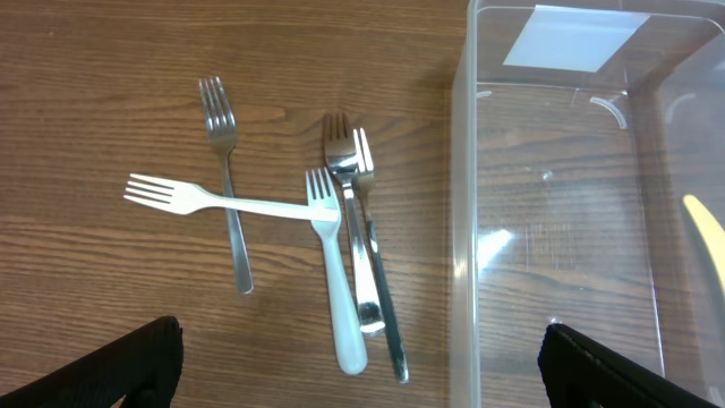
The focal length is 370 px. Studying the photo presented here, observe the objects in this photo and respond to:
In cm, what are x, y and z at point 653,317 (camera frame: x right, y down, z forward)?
(22.8, 8.8, 28.6)

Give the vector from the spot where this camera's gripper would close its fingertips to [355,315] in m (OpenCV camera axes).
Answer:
(-0.006, 0.051, 0.189)

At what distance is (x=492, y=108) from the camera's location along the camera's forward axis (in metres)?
0.330

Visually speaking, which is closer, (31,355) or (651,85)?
(31,355)

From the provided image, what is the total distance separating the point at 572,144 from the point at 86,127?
43.2 centimetres

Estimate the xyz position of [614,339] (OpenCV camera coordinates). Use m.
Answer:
(0.195, 0.104, 0.283)

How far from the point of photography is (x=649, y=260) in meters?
0.297

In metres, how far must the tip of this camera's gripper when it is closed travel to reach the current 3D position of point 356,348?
0.196

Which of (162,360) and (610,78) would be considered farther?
(610,78)

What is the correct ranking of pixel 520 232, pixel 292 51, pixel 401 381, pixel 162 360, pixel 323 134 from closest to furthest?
pixel 162 360, pixel 401 381, pixel 520 232, pixel 323 134, pixel 292 51

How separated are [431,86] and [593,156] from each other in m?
0.155

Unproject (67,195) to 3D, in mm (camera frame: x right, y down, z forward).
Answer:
(-252, -9, 310)

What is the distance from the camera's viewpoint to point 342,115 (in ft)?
1.074

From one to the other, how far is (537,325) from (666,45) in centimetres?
23.8

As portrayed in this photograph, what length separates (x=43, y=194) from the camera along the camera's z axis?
0.310 metres

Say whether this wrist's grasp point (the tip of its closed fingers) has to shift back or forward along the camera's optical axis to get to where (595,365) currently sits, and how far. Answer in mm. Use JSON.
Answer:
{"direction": "back", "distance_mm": 21}

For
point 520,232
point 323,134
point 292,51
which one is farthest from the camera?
point 292,51

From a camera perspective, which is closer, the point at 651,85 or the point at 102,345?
the point at 102,345

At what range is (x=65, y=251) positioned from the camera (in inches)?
11.74

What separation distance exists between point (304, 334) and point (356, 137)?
0.167m

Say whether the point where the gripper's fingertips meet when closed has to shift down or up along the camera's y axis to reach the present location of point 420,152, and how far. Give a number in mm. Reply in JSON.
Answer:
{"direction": "up", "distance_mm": 80}

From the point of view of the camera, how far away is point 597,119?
0.327m

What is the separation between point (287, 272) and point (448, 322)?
0.434ft

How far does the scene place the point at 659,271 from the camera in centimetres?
29.5

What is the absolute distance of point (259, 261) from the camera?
29.7 cm

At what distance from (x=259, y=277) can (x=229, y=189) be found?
3.07 inches

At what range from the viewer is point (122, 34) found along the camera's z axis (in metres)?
0.349
